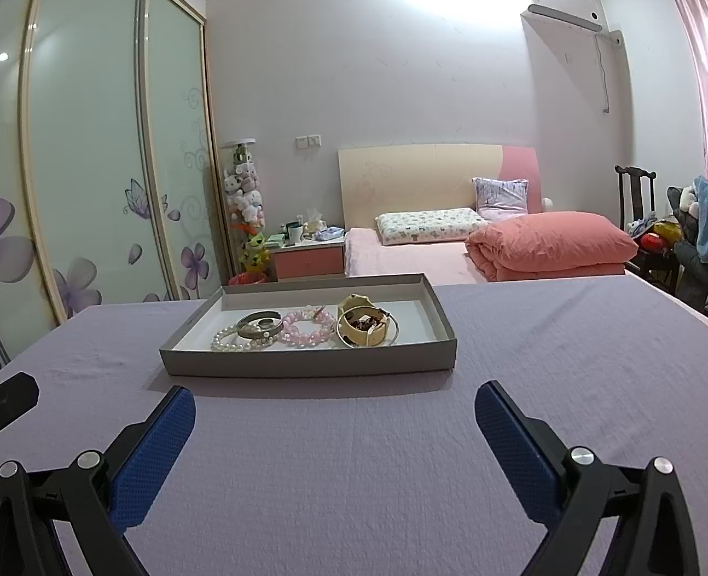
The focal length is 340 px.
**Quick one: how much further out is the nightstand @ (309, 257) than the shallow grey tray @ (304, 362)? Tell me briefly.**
1.75 m.

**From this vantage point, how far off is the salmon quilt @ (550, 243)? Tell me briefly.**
1.13 m or so.

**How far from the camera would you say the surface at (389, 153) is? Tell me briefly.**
2.14 m, roughly.

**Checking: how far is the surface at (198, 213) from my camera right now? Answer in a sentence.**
It's about 1.93 m away.

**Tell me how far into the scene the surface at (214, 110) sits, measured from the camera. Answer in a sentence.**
The camera is 2.05 m from the surface at (214, 110).

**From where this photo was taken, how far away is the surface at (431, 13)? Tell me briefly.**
About 1.81 m from the camera.

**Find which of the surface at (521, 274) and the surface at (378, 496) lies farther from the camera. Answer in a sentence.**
The surface at (521, 274), it's more distant.

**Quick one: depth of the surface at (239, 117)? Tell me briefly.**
About 2.08 m.

